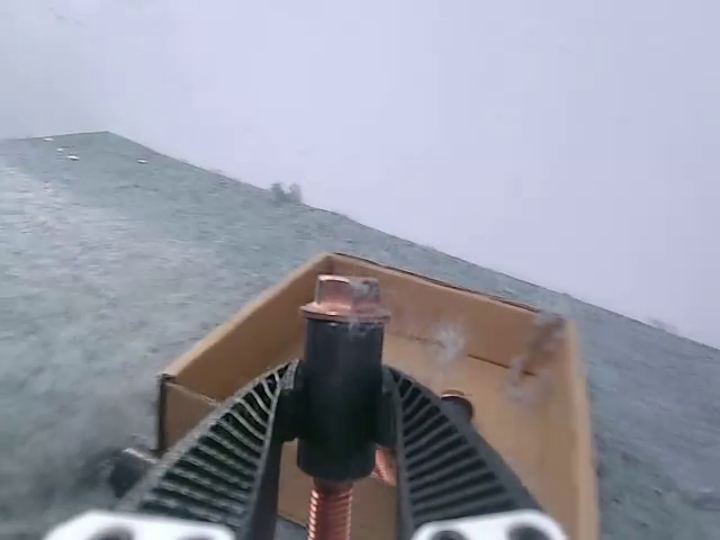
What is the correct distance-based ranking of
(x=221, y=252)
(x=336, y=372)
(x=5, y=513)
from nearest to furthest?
(x=336, y=372)
(x=5, y=513)
(x=221, y=252)

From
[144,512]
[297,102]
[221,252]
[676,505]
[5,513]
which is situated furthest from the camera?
[297,102]

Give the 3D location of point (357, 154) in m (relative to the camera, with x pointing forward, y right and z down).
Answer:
(0.520, -0.014, -0.119)

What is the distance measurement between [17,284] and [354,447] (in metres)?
0.275

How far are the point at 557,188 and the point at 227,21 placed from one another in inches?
14.92

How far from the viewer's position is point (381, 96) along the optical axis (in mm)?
487

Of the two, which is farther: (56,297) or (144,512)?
(56,297)

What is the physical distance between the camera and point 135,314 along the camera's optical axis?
0.963 feet

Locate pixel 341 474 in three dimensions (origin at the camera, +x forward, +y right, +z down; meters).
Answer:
(0.118, -0.007, 0.047)

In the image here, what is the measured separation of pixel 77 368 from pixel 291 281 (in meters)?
0.115

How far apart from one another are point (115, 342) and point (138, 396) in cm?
4.7

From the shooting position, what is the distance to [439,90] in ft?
1.511

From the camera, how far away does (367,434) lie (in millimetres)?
121

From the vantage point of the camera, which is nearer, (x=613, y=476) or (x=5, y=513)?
(x=5, y=513)

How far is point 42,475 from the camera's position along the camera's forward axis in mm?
188

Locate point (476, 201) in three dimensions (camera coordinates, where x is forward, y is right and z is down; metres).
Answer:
(0.480, 0.100, -0.065)

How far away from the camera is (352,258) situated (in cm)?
32.6

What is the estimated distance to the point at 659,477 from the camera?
0.254 m

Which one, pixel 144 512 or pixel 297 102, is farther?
pixel 297 102

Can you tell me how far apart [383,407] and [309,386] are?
18mm

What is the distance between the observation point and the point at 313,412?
0.389 ft

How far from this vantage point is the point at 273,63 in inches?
20.85

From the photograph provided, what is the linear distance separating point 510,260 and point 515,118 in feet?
0.425
